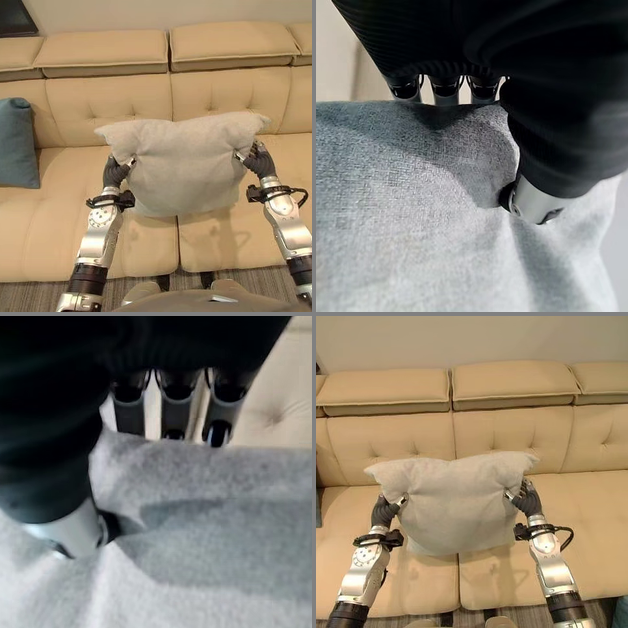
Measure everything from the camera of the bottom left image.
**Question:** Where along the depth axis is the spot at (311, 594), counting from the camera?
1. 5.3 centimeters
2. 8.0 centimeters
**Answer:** 2. 8.0 centimeters

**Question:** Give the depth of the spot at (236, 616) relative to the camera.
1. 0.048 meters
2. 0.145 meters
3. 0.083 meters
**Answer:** 3. 0.083 meters

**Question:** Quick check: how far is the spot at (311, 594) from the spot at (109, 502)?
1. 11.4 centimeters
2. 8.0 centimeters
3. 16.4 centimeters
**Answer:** 2. 8.0 centimeters

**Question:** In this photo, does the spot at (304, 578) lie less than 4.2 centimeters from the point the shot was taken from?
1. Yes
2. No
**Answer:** 2. No

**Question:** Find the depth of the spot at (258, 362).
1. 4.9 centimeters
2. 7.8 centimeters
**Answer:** 2. 7.8 centimeters

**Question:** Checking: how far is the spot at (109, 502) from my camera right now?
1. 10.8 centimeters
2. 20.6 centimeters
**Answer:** 1. 10.8 centimeters

